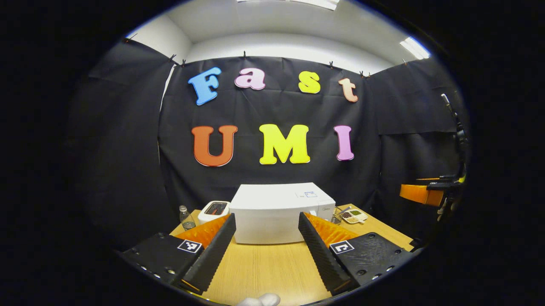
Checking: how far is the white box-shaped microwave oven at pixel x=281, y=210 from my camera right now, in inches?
16.5in
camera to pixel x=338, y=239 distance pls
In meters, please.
0.073m
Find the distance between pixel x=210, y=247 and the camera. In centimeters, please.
6.7cm
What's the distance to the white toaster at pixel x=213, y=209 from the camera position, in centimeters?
51.0cm
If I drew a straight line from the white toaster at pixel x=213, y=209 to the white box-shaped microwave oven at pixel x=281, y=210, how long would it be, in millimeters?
301mm
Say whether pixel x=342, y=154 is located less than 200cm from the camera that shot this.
Yes
